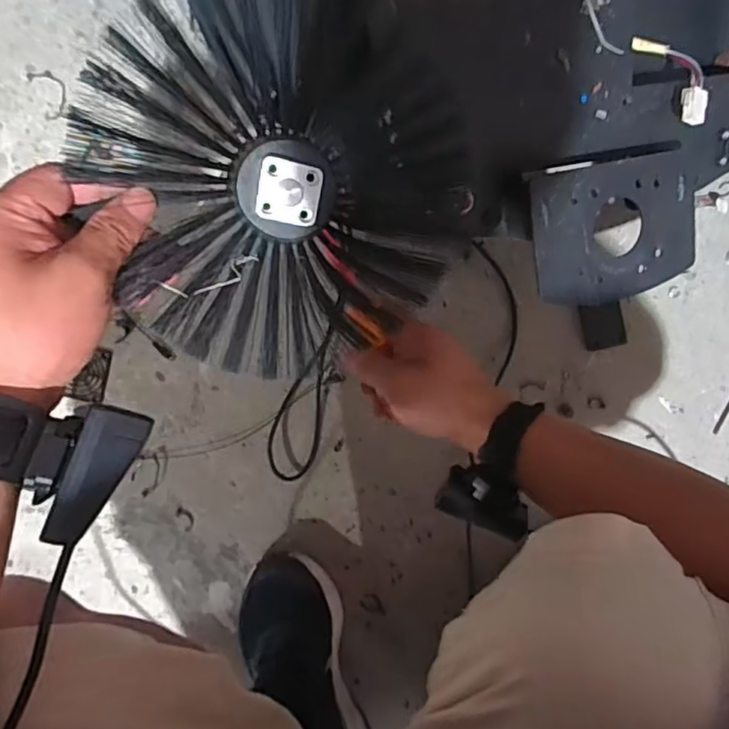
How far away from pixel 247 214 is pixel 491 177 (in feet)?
0.666

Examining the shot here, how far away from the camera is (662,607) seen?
276mm

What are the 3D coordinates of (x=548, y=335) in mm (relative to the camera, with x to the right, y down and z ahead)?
(207, -32, 618)

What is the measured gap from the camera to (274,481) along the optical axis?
0.665 m

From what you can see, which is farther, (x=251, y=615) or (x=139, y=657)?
(x=251, y=615)

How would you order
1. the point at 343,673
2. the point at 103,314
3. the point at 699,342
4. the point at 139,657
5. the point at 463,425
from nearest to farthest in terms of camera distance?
the point at 103,314 < the point at 139,657 < the point at 463,425 < the point at 699,342 < the point at 343,673

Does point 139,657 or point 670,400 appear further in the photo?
point 670,400

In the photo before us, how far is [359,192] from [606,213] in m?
0.310

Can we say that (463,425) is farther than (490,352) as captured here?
No

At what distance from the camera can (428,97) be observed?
0.425m

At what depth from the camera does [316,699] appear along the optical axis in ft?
1.993

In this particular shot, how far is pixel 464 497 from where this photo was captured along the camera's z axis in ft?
1.377

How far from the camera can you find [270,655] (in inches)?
24.63

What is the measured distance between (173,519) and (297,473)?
146mm

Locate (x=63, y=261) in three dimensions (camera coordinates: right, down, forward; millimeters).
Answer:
(-139, -49, 301)

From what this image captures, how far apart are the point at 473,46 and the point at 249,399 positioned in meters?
0.418

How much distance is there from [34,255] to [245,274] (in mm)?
109

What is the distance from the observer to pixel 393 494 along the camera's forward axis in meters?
0.660

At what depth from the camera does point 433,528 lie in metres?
0.659

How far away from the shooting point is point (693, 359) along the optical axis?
602mm

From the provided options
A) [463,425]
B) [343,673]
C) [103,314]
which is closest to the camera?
[103,314]

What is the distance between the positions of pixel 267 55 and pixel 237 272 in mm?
183

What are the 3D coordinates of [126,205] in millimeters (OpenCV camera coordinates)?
(-124, -86, 338)
